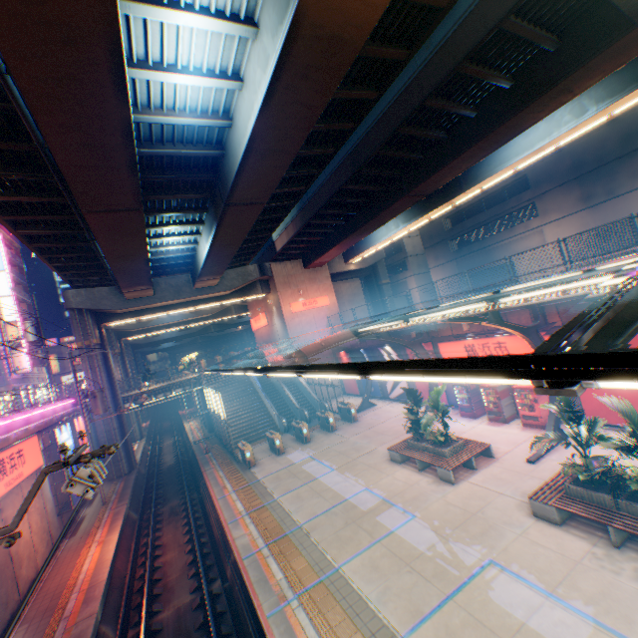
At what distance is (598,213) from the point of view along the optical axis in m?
28.6

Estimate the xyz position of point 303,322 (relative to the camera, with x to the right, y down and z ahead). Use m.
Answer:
(-1.60, 0.36, 33.06)

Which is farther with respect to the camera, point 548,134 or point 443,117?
point 548,134

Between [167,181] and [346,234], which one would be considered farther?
[346,234]

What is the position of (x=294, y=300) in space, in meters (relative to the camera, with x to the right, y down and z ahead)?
(-2.53, -1.91, 33.00)

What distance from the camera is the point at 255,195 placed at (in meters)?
14.6

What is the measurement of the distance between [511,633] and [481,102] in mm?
18614

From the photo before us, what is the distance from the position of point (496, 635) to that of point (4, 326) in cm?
5754

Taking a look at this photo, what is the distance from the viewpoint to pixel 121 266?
19000 mm

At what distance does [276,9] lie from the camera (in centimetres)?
735

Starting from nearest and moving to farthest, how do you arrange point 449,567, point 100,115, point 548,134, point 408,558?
1. point 100,115
2. point 449,567
3. point 408,558
4. point 548,134

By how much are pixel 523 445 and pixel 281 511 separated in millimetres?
11044

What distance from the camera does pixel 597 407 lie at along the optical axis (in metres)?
13.7

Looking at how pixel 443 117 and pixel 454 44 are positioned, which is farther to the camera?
pixel 443 117

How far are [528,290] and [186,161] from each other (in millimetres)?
13665

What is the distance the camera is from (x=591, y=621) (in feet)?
21.5

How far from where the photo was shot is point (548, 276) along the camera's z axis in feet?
26.9

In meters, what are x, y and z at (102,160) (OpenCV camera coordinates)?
(-6.61, -4.81, 9.72)

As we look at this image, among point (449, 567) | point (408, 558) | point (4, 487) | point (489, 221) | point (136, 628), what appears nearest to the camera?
point (449, 567)

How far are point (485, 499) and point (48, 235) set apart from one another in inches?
927

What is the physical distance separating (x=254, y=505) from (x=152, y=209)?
15513 mm

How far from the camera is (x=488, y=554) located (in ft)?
28.9

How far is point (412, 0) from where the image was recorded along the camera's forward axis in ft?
28.6
